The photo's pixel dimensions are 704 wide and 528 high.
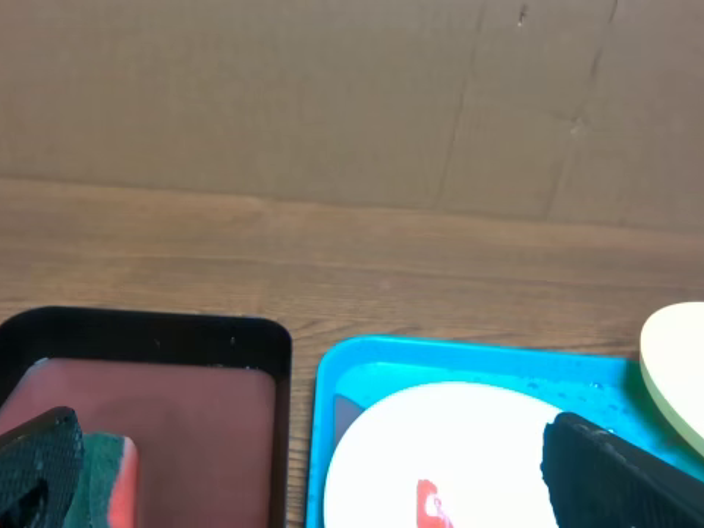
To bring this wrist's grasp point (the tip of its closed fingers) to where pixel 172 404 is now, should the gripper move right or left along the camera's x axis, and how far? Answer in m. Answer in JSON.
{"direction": "left", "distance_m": 0.108}

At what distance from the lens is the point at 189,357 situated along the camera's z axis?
0.33 meters

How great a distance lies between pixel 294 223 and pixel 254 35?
0.703 ft

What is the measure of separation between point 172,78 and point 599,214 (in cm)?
56.9

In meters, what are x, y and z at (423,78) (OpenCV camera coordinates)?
(0.081, -0.214, 0.557)

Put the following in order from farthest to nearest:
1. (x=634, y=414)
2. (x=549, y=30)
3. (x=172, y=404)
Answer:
(x=549, y=30) > (x=634, y=414) > (x=172, y=404)

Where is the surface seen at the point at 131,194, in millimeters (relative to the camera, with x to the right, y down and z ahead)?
(-276, -87, 574)

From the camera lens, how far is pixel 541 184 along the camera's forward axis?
63.0cm

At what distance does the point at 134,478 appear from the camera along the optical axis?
9.49 inches

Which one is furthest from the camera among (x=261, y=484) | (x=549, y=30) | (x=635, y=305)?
(x=549, y=30)

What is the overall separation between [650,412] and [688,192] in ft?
1.36

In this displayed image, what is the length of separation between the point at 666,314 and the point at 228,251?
39.0 centimetres

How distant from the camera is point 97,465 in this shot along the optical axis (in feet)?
0.75

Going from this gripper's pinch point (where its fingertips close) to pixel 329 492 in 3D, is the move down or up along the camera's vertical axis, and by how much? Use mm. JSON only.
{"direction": "down", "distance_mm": 82}

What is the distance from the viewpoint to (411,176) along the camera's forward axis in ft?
2.02

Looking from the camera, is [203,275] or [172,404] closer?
[172,404]

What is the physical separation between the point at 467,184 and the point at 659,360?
31.9 centimetres

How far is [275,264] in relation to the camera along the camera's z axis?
473 millimetres

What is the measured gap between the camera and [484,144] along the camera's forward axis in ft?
1.97

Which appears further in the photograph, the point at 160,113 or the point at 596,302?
the point at 160,113

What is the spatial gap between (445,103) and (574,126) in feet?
0.53

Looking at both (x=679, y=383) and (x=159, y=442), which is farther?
(x=679, y=383)

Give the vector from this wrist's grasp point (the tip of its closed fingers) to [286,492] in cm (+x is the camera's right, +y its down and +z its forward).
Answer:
(-2.6, 8.5, 15.1)

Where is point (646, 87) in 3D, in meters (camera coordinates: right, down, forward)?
(0.340, -0.205, 0.577)

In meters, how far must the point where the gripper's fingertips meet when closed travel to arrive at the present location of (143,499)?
0.20

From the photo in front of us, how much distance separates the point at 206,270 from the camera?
44.7 centimetres

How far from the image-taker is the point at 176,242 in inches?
19.18
